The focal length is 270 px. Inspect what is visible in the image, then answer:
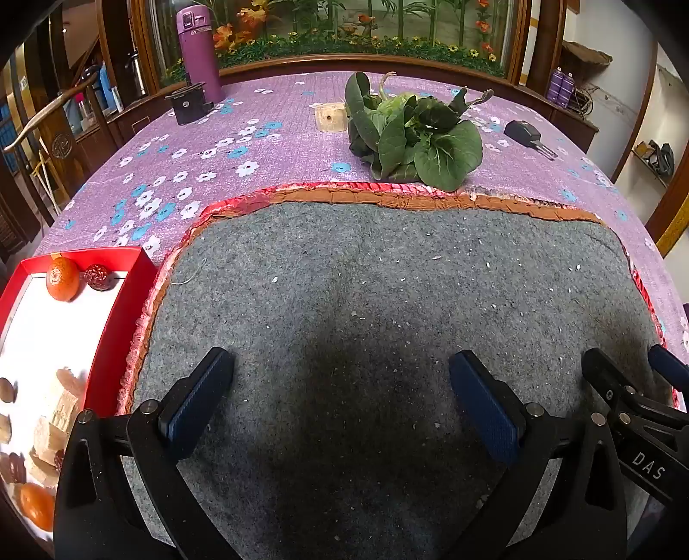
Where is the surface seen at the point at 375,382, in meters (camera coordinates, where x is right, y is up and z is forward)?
(0.014, -0.043, 0.106)

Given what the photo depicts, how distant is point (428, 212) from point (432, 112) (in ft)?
0.29

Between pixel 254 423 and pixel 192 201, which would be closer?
pixel 254 423

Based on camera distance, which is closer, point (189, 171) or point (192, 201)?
point (192, 201)

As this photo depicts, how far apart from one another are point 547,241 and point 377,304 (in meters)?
0.15

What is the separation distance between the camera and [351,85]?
0.14 meters

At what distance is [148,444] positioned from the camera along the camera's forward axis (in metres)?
0.05

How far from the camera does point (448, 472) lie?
0.08 meters

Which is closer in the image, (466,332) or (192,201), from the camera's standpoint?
(466,332)

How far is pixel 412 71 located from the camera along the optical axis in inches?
34.81

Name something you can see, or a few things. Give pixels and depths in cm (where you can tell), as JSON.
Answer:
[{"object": "grey felt mat", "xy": [345, 280], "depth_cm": 13.4}, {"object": "dark red wrinkled fruit", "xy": [98, 276]}, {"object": "metal tongue", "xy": [544, 149], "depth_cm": 26.8}, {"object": "purple flowered cloth", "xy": [267, 108], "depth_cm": 32.7}, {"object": "orange fruit", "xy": [63, 278]}]

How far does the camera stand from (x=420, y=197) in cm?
17.0

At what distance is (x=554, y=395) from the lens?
3.75 inches

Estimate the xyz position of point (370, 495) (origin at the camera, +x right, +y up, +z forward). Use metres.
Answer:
(0.011, -0.082, 0.077)

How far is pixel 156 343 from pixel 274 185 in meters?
0.14

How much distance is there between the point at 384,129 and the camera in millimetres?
152

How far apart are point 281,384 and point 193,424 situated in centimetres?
4.4

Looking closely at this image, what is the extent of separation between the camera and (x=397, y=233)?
0.15 m
